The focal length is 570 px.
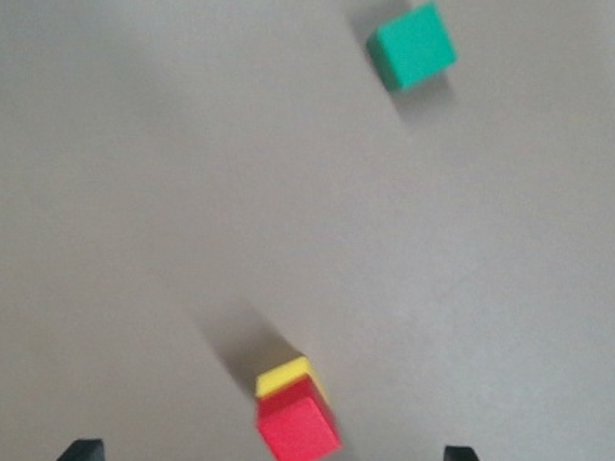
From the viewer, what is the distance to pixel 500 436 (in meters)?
0.548

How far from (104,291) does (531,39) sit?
16.97 inches

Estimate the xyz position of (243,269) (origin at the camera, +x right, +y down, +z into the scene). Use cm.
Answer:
(-5.7, 3.5, 51.2)

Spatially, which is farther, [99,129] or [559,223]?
[559,223]

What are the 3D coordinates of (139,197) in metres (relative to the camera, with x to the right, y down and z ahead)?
(-0.145, -0.028, 0.497)

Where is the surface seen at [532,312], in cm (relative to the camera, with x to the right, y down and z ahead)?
(21.1, 7.7, 53.2)

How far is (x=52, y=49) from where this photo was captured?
18.75 inches

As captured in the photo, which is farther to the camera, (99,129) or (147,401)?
(147,401)

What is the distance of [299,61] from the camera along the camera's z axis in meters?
0.489

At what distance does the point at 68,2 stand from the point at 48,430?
37.8 centimetres

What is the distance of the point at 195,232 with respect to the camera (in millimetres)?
505

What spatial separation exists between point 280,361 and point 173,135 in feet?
0.732

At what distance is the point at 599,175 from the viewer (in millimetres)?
515

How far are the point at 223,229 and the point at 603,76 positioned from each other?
358 millimetres

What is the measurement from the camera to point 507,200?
0.515m

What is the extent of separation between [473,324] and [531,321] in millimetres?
55

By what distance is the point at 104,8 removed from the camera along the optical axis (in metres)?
0.474

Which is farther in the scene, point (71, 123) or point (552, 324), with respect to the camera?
point (552, 324)

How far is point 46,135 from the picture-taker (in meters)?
0.486

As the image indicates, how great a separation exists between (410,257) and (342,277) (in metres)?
0.064

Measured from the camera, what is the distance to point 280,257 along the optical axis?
512 mm
